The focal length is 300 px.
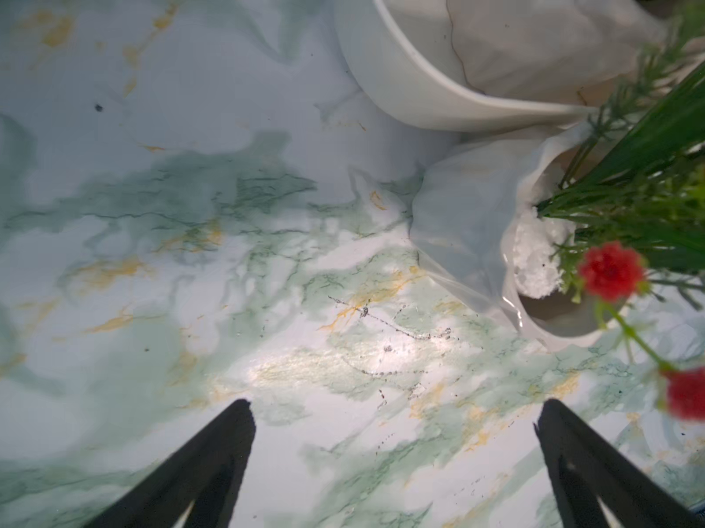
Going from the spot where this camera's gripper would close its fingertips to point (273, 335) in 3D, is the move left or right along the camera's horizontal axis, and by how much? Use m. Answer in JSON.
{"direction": "left", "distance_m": 0.054}

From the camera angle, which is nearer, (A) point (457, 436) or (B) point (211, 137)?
(B) point (211, 137)

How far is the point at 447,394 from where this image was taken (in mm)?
202

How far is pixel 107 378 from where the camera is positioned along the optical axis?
0.518 ft

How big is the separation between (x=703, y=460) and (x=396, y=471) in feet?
1.311

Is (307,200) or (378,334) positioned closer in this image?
(307,200)

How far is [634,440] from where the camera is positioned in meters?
0.266

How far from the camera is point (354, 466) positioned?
0.197 m

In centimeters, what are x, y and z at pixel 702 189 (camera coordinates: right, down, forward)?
(8.0, -1.6, 5.7)

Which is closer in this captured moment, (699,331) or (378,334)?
(378,334)

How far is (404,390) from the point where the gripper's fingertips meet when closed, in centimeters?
10.5

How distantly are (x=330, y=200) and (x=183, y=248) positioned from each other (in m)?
0.073

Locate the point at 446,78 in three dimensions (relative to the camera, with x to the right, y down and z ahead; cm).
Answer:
(2.9, -5.3, 8.5)

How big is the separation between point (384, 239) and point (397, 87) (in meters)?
0.080

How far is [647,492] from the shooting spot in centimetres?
5.6

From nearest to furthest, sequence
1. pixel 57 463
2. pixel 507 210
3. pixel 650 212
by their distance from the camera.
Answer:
pixel 650 212, pixel 507 210, pixel 57 463

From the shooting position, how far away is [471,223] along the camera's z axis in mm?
113

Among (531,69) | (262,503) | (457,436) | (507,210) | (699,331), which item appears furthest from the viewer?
(699,331)

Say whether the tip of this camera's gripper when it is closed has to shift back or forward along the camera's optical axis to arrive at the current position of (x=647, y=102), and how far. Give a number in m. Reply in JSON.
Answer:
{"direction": "back", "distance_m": 0.020}

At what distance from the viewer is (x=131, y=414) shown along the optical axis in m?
0.163

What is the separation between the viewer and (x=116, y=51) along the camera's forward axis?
0.433 feet

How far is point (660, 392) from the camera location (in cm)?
26.2

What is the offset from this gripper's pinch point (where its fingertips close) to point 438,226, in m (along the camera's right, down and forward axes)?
(0.029, -0.063, 0.040)

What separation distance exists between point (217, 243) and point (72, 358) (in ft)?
0.255

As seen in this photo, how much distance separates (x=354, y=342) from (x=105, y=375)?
0.119 metres

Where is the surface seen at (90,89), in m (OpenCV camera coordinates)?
(-0.106, -0.068, 0.133)

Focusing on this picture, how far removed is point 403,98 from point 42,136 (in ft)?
0.481
